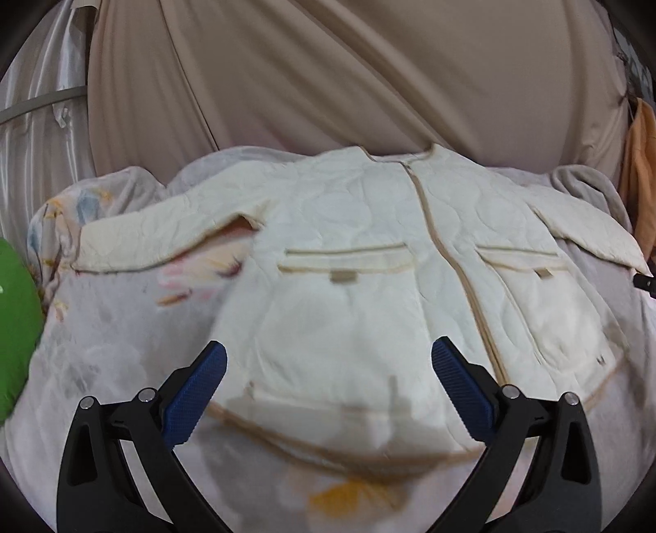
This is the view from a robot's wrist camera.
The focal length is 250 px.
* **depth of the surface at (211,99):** 435 mm.
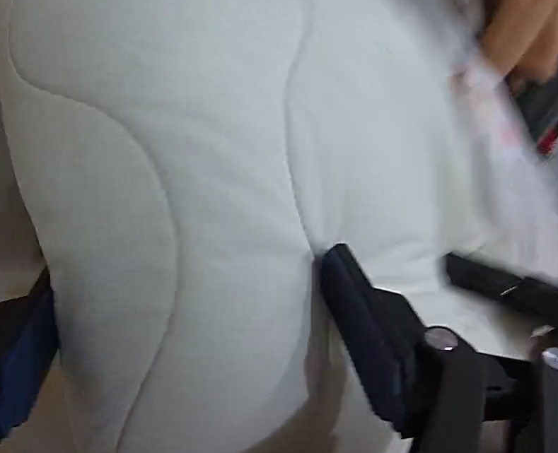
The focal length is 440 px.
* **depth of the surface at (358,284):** 108 mm.
